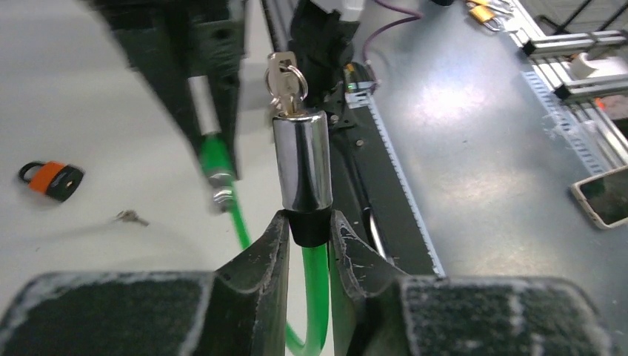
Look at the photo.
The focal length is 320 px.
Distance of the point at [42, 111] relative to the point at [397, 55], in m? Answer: Roughly 0.584 meters in a straight line.
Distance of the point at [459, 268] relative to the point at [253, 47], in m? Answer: Roughly 0.487 meters in a straight line.
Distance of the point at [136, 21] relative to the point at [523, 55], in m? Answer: Roughly 0.748 meters in a straight line.
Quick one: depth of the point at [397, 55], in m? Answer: 0.602 meters, roughly.
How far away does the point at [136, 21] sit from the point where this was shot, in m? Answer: About 0.135 meters.
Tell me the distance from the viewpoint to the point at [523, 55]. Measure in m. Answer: It's 0.653 meters away.
